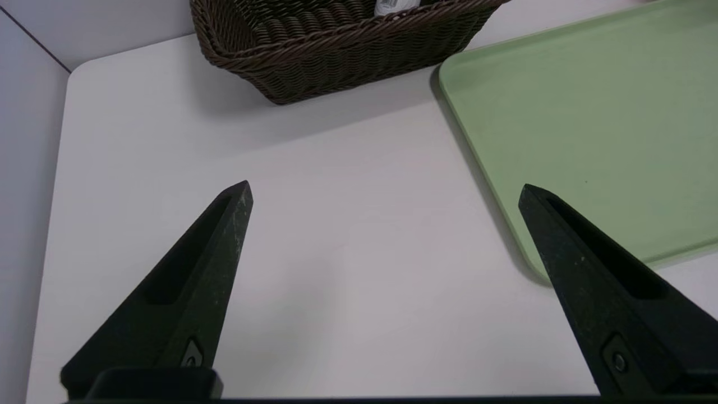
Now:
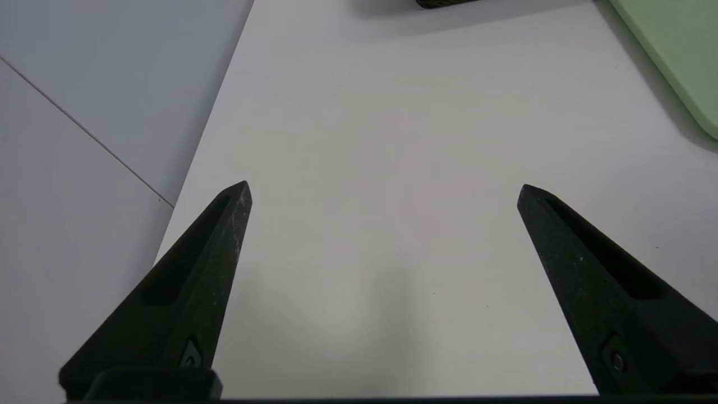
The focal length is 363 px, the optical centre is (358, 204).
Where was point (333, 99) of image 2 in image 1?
hidden
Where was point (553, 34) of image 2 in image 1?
[403, 142]
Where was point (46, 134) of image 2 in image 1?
out of view
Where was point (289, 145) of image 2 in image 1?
hidden
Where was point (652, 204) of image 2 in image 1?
[496, 346]
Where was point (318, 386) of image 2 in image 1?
out of view
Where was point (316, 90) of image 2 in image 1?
[172, 228]
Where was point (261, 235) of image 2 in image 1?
out of view
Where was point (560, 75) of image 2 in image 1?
[414, 197]
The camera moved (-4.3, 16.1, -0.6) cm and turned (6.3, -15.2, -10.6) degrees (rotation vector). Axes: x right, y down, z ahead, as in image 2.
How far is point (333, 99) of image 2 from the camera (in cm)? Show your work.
In image 1: hidden, so can't triangulate
Depth ≈ 37.1 cm
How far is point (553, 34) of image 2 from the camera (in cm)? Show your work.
In image 1: (403, 142)
Lens distortion: small
Without the rotation = (403, 142) rotated by (-6.3, 15.2, 10.6) degrees = (513, 199)
Parallax in y = 199 - 34 = 165 px
Pixels from centre = 199 - 204 = -5 px
Depth = (focal length · move down - pixels from centre · move ahead) / parallax = (363 · 16.1 - (-5) · (-0.6)) / 165 = (5844.3 - 3) / 165 = 5841.3 / 165 = 35.4 cm
